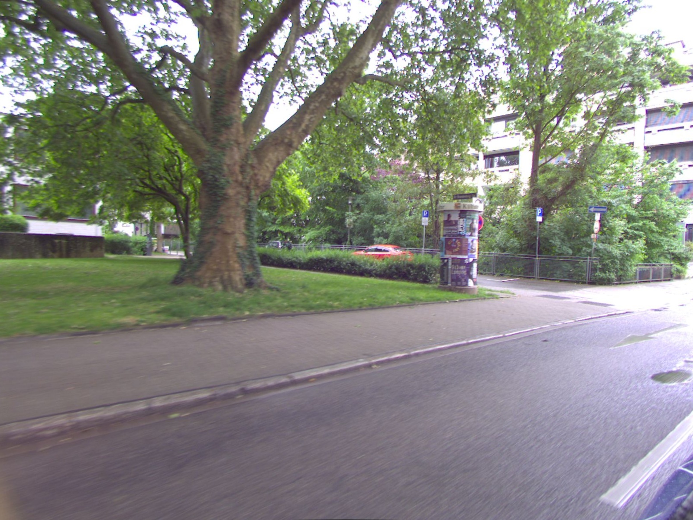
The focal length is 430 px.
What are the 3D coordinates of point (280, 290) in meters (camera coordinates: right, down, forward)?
(-1.57, 0.70, 10.24)

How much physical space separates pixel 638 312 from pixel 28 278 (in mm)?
17097

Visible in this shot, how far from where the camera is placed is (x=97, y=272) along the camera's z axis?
14178 mm

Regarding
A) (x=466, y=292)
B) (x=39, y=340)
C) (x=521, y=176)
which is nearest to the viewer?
(x=39, y=340)

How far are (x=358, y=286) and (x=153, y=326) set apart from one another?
691 cm

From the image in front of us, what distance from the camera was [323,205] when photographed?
3621cm

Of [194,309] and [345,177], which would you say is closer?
[194,309]

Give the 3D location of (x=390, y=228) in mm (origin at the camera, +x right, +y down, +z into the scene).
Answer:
(3026, -2080, 29275)

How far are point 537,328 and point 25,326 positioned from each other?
8.89 meters

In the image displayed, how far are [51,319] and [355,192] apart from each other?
2902cm

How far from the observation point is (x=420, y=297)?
11.4 m

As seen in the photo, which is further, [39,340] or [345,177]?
[345,177]

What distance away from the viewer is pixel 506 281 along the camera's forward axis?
19.2 m

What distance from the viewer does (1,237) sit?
21128 mm

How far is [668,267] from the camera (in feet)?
80.9

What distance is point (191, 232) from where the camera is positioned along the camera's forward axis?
10.6 meters

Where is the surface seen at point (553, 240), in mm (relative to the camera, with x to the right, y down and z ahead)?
(10701, -976, 22223)

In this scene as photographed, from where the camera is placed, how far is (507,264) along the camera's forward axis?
76.6 feet

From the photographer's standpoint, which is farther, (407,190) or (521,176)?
(521,176)

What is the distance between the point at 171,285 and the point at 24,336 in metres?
3.70

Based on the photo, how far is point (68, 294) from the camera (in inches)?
347

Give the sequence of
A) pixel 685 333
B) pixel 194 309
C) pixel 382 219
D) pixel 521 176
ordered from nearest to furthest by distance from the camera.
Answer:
pixel 194 309 → pixel 685 333 → pixel 382 219 → pixel 521 176

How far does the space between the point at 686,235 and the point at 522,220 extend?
17.5 meters
